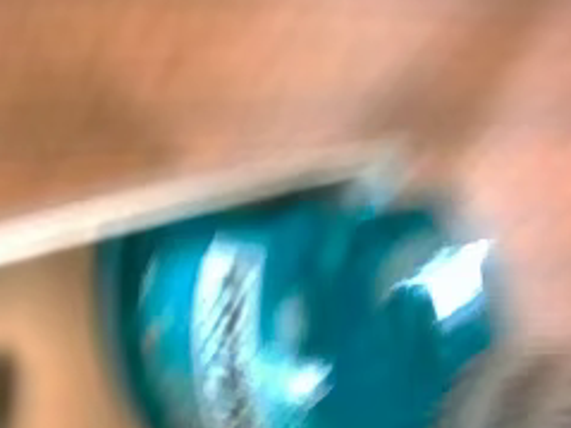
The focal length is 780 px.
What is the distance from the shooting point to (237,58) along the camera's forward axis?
259 mm

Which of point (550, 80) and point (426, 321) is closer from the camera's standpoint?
point (426, 321)

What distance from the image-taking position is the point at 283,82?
26.8 centimetres

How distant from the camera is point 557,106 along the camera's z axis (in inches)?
12.92

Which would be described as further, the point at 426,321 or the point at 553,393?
the point at 553,393

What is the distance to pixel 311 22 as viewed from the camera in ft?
0.894

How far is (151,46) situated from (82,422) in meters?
0.120

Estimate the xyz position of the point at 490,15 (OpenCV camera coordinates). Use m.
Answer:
(0.074, -0.074, 0.310)

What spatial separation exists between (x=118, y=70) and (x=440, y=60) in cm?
12.3

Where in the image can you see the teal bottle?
[311, 381]

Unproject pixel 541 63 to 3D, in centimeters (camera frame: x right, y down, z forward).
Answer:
(9.6, -5.8, 32.3)

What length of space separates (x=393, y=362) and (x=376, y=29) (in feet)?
0.567

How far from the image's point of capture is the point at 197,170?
9.97 inches

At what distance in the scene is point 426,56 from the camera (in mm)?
296

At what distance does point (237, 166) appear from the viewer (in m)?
0.260

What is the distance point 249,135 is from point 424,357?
0.138m

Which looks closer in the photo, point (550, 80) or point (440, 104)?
point (440, 104)

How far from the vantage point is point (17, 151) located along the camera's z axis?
0.735 feet
